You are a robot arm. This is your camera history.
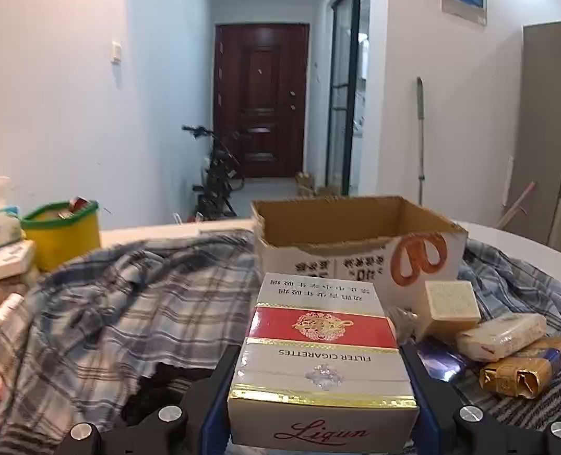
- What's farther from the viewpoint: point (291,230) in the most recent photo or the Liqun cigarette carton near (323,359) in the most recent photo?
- Point (291,230) in the most recent photo.
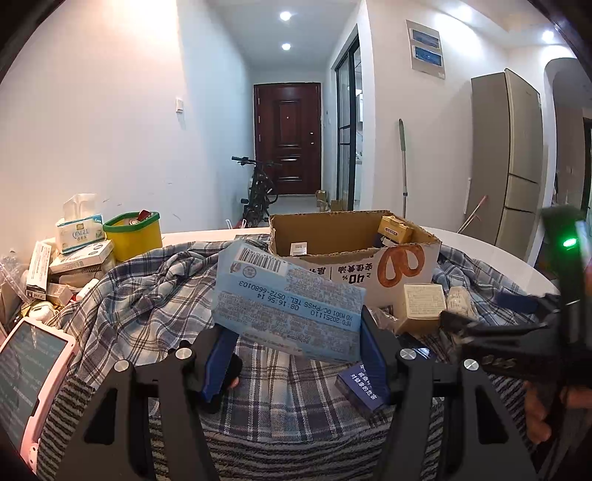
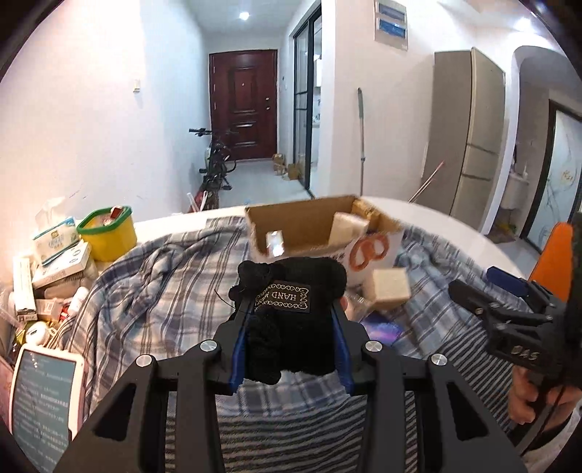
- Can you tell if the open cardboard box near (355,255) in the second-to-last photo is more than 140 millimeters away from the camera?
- Yes.
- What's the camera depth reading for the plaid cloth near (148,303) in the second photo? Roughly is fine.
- 268 millimeters.
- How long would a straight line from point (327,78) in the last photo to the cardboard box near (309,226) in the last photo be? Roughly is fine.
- 1562 millimeters.
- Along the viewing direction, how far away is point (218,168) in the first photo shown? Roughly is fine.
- 2492 millimeters.
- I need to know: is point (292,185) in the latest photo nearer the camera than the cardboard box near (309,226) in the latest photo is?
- No.
